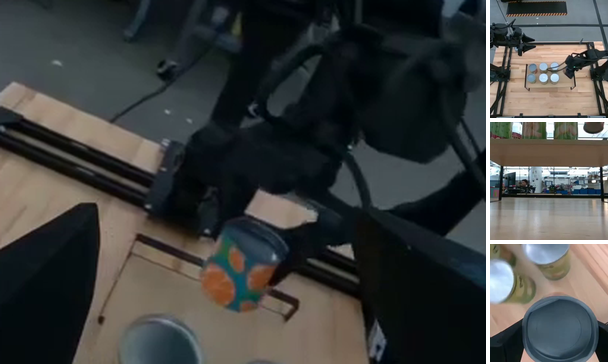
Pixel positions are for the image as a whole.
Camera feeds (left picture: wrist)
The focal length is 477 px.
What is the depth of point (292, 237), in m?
0.401
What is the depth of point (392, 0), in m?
0.350
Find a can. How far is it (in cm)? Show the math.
Location: (241, 266)
Opposite edges: (219, 306), (265, 224)
Span in pixels = sqrt((265 - 219)^2 + (306 - 224)^2) = 94 px
Physical span ≈ 8.7 cm
Depth = focal length * physical span / span in pixels = 477 * 8.7 / 94 = 44.1 cm
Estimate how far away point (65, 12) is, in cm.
304.8
